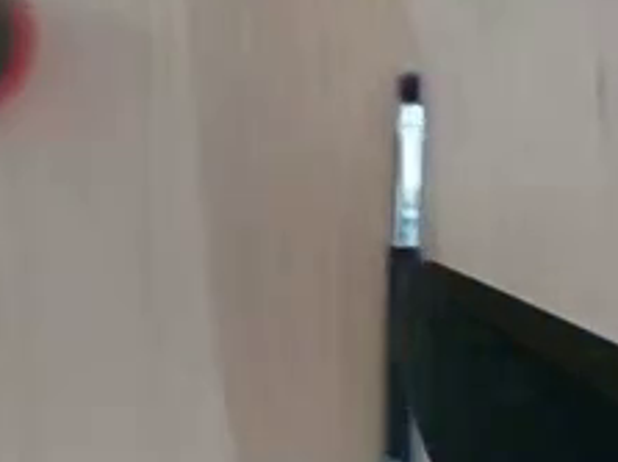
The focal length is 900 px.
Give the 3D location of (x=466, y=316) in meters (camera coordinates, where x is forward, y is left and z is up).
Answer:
(0.097, -0.015, -0.008)

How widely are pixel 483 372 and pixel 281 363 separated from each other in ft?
0.383

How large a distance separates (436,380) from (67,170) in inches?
5.01

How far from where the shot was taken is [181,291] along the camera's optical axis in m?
0.207

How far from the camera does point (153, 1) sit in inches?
8.00

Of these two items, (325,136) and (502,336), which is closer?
(502,336)

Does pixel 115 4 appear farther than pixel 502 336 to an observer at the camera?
Yes

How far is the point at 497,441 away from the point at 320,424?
0.118 metres

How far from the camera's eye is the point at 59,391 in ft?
0.683

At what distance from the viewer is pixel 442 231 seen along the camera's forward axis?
206 mm

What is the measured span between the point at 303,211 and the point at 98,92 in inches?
2.14

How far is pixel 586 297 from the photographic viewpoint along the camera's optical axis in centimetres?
20.6

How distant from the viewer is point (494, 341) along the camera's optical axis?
9.2cm

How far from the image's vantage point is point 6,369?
0.208m

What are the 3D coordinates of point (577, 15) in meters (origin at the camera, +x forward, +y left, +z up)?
(0.203, -0.054, 0.046)

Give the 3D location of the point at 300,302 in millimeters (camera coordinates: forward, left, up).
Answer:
(207, 3, -16)

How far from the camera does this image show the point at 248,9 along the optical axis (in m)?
0.203

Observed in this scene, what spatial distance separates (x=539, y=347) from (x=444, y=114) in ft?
0.398

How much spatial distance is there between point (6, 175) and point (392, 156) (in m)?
0.088

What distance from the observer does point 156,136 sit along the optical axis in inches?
8.07

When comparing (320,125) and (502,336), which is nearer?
(502,336)
